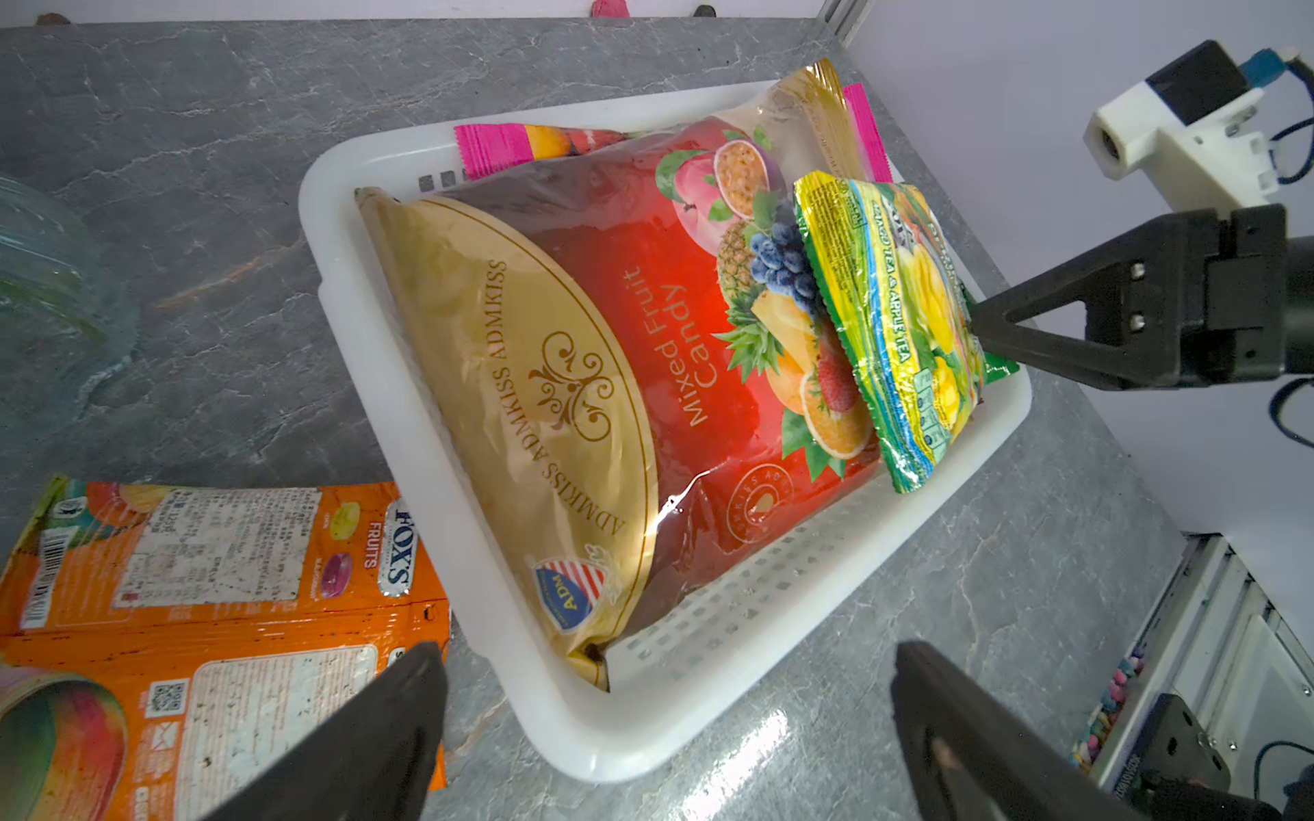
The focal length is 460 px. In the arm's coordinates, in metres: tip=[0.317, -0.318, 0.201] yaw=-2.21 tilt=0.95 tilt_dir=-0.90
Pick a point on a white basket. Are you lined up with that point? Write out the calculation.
White basket: pixel (681, 671)
Where the gripper would land, going straight down: (584, 651)
Offset right in the picture: about 0.039 m
Offset up in the picture: about -0.007 m
Picture right, in the arm's axes = (cos(yaw), sin(yaw)) = (cos(-2.21), sin(-2.21)) = (-0.597, -0.803)
Picture up, in the arm's axes = (-sin(yaw), cos(yaw)) = (0.803, -0.597)
Move = offset right * picture right + offset up * picture up = 0.039 * (-0.597, -0.803) + (-0.007) * (0.803, -0.597) = (-0.029, -0.027) m
Target = tip + move = (0.317, -0.318) + (-0.029, -0.027) = (0.288, -0.345) m
Distance to move = sqrt((-0.029)^2 + (-0.027)^2) = 0.040 m
Lined up (within 0.02 m)? 0.040 >= 0.02, so no
